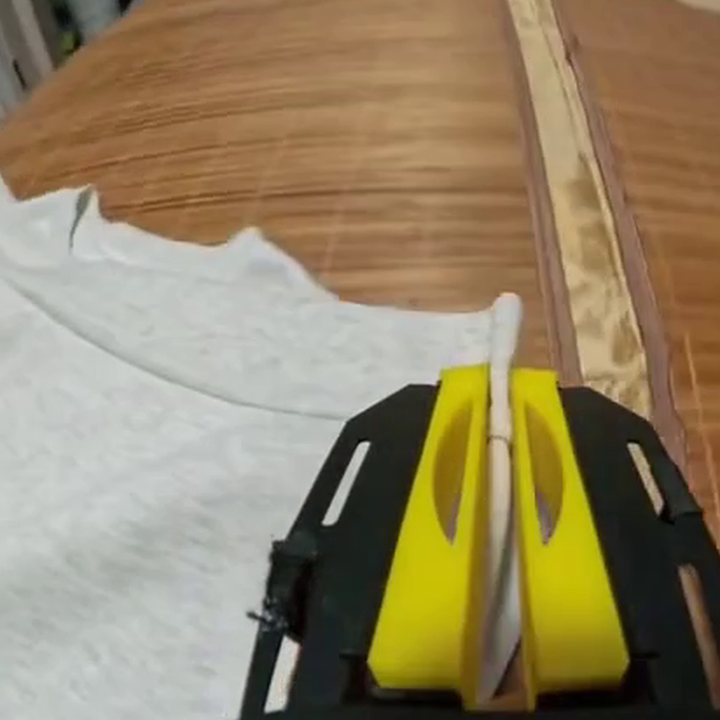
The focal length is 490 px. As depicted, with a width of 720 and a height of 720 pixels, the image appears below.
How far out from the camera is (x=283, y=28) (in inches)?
30.25

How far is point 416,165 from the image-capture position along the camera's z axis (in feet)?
1.52

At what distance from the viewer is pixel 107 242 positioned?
1.521 ft

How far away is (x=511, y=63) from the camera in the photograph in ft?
1.93

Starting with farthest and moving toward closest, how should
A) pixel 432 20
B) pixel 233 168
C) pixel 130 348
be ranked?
pixel 432 20
pixel 233 168
pixel 130 348

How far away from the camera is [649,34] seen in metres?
0.66

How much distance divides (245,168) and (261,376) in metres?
0.29

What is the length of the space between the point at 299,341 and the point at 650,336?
24.7 centimetres

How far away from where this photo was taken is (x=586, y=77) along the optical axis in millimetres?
551

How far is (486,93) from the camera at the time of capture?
1.763 feet

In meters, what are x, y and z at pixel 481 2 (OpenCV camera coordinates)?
(0.178, -0.670, 0.765)

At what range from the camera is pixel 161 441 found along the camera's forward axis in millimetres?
306

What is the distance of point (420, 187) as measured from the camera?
17.33 inches

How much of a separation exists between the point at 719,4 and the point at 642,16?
1.317 feet

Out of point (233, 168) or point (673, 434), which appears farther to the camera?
point (233, 168)

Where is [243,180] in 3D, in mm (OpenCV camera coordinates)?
(-126, -182, 495)

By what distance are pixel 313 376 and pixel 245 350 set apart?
0.06 meters

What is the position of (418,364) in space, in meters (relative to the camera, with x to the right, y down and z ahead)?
(0.036, 0.002, 0.303)

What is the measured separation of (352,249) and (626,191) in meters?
0.26

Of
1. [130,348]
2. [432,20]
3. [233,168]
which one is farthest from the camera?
[432,20]

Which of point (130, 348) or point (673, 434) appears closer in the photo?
point (673, 434)

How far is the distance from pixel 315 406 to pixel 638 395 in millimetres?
209
